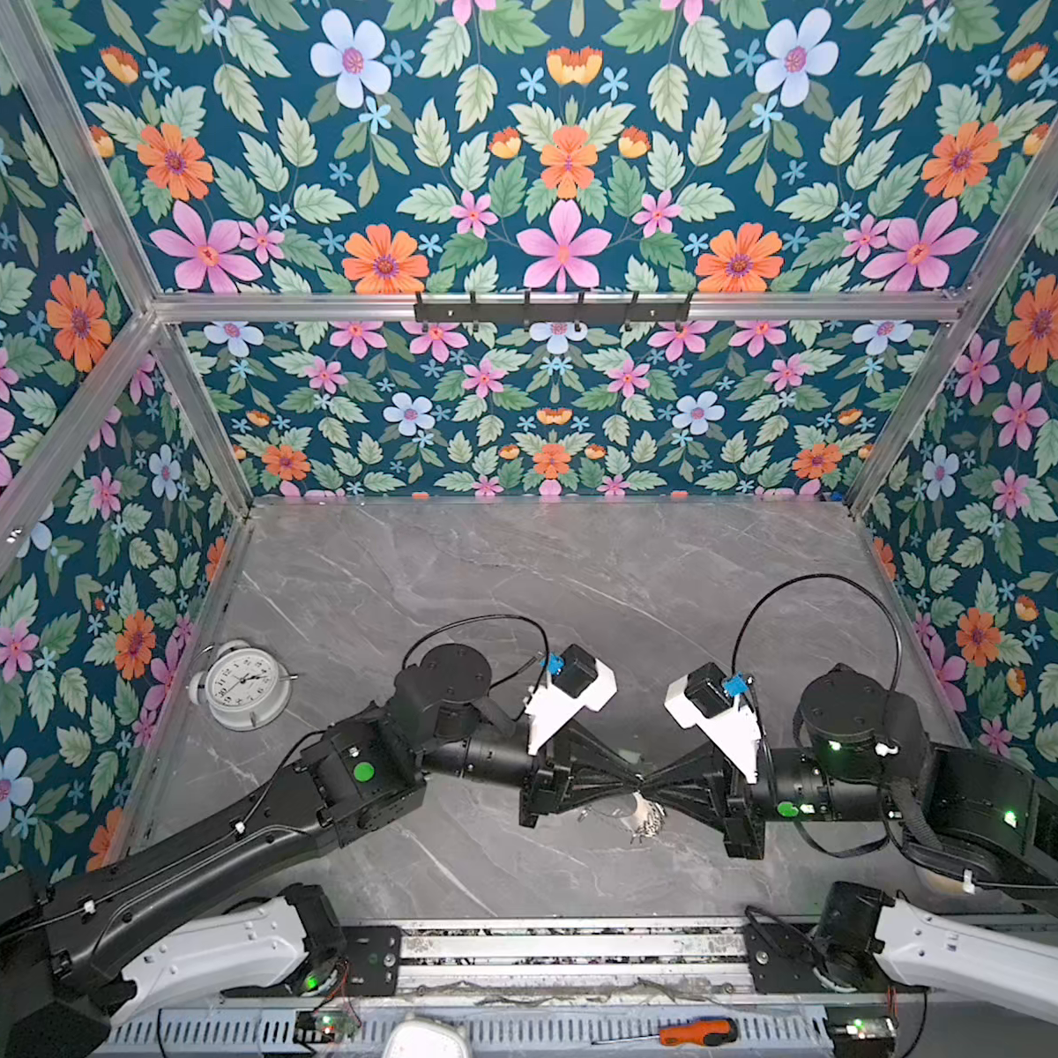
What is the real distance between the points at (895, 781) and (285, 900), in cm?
56.8
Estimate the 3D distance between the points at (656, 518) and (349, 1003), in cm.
87.4
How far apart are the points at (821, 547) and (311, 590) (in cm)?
90.5
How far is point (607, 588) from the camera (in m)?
1.102
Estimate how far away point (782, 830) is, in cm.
85.2
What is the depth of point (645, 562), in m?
1.140
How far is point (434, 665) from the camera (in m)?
0.503
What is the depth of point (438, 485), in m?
1.243
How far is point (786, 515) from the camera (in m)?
1.218
